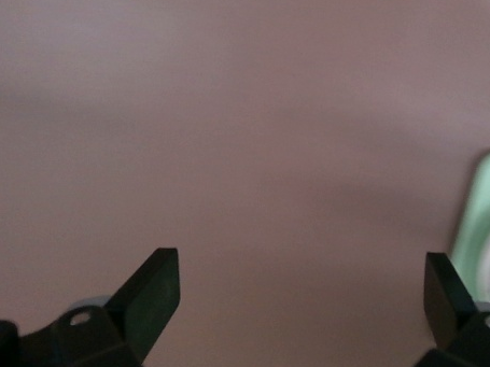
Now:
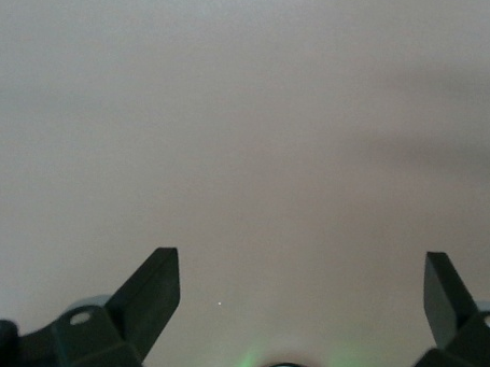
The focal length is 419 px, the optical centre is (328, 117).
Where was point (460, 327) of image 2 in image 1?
on the gripper
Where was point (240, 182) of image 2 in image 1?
out of view
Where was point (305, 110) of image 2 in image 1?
[43, 261]
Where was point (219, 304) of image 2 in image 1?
out of view
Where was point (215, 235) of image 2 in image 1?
out of view
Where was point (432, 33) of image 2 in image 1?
[217, 181]
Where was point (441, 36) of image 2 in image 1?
[227, 185]
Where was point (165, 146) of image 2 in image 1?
out of view
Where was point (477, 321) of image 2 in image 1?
on the gripper
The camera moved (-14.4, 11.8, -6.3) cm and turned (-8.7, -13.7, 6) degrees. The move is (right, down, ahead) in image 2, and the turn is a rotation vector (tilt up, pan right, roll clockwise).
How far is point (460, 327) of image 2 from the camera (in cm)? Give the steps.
Match in image 1: it moves with the camera, so can't triangulate
Estimated depth ≈ 11.1 cm
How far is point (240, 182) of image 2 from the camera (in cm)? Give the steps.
Match in image 1: out of view, so can't triangulate
Estimated depth ≈ 61.8 cm
